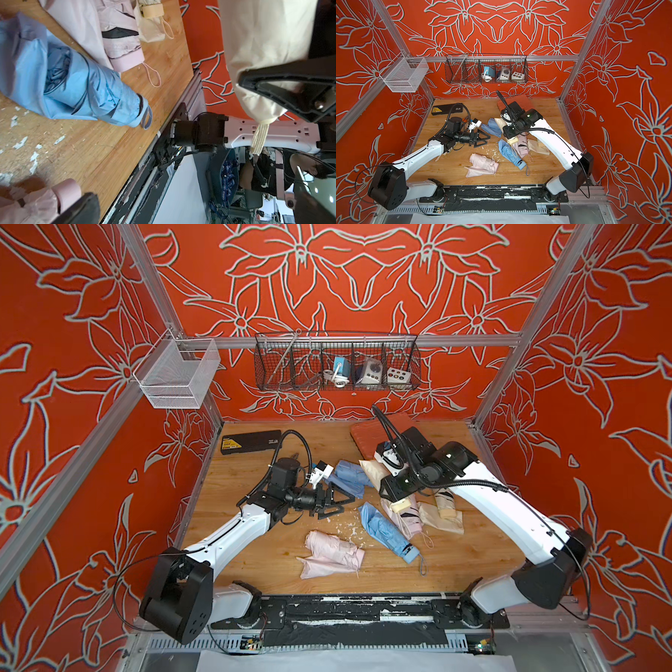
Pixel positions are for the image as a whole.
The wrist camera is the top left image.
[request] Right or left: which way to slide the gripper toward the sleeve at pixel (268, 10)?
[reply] right
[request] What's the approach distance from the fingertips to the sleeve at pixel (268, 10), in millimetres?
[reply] ~60 millimetres
